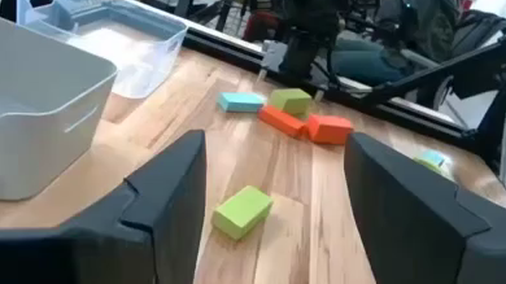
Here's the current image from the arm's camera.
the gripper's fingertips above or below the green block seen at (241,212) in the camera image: Above.
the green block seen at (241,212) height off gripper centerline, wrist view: Down 17 centimeters.
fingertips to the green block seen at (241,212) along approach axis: 20 centimeters.
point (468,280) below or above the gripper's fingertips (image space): Below.
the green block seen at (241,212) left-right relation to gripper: Left.
